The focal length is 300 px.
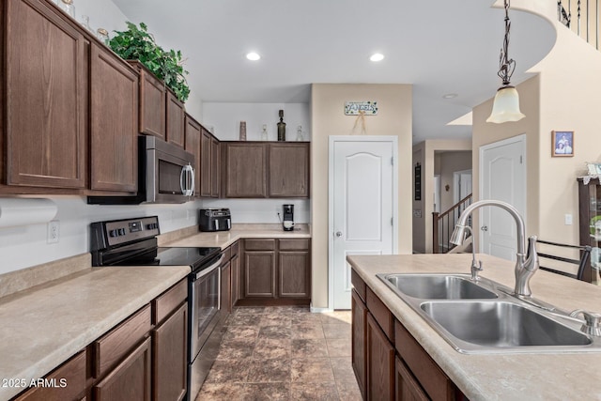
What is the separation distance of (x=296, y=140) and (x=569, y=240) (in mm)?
3355

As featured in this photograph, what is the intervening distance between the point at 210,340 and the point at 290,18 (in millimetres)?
2568

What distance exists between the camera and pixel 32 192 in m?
1.09

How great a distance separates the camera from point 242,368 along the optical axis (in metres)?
2.35

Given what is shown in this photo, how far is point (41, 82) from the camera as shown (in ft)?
3.66

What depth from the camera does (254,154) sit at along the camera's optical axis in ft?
13.0

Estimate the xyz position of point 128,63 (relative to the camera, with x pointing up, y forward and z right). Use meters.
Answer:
(0.81, 1.76, -1.02)

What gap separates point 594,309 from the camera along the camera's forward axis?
1141 mm

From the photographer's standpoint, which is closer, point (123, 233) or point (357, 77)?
point (123, 233)

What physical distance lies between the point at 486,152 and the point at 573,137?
3.26 feet

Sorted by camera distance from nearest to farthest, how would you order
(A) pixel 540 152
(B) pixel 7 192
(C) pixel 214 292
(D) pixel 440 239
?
(B) pixel 7 192 < (C) pixel 214 292 < (A) pixel 540 152 < (D) pixel 440 239

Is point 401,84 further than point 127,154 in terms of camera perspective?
Yes

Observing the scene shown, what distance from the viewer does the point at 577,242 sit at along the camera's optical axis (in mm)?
3186

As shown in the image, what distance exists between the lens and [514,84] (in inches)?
140

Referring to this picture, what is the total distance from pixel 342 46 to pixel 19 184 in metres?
2.53

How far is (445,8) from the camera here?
86.0 inches

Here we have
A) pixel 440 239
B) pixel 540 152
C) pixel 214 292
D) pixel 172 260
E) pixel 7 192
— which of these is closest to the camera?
pixel 7 192

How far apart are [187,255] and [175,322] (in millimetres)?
634

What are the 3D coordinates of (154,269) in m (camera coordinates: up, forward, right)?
(-0.41, 1.79, -0.88)

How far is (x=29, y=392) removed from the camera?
0.75 m

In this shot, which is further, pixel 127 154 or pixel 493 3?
pixel 493 3

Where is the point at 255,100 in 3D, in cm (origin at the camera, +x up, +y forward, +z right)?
(140, 413, -62)

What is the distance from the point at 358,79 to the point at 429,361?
3.17 meters
